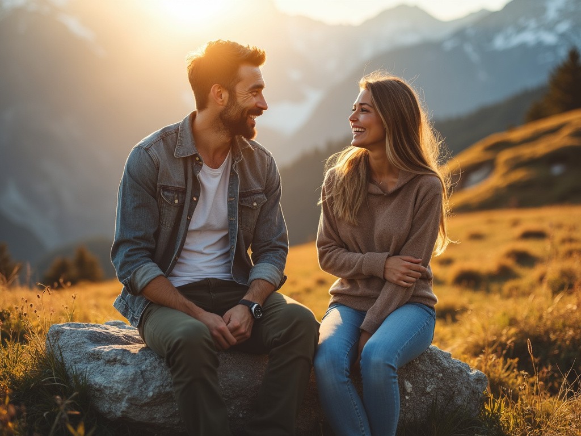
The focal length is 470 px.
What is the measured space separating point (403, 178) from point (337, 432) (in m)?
2.03

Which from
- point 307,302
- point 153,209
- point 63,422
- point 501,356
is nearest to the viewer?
point 63,422

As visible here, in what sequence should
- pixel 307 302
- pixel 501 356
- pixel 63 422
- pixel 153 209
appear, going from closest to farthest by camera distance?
pixel 63 422
pixel 153 209
pixel 501 356
pixel 307 302

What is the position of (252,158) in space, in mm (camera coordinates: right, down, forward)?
(-341, -537, 4250)

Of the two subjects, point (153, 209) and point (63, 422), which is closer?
point (63, 422)

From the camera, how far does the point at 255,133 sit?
4.08m

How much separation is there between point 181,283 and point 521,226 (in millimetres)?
14708

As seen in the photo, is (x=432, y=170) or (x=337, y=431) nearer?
(x=337, y=431)

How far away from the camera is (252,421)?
308 centimetres

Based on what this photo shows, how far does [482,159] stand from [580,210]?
2118 cm

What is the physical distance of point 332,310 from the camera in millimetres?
4004

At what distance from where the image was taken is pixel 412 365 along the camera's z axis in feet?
12.6

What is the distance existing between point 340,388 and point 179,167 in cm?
210

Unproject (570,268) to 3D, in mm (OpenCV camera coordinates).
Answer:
(4918, 892, 8250)

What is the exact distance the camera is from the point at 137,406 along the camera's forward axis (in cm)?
320

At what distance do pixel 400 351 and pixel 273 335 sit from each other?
92 cm

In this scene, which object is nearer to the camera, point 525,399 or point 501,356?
point 525,399

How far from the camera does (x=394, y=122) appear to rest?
12.9ft

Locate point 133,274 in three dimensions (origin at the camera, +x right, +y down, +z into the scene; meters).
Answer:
(-1.16, 0.42, 3.49)

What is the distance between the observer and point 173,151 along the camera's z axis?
385cm

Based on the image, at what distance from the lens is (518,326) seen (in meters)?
6.14

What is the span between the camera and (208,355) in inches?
117

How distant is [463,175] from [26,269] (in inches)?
1446
